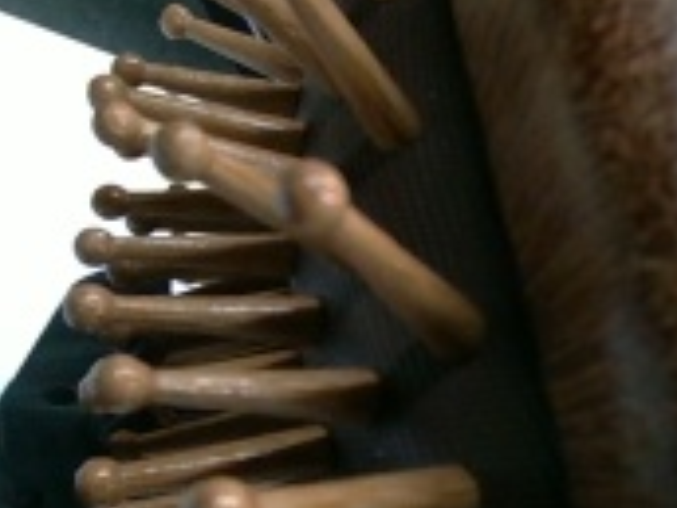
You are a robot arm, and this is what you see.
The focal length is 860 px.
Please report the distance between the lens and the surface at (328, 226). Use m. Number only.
0.067
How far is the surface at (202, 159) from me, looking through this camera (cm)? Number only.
7.1
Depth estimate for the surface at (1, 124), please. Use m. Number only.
0.282
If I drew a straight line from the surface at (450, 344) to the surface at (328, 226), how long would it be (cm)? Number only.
1.4
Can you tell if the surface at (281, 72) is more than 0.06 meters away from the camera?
Yep.
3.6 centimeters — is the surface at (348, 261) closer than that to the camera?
Nope.
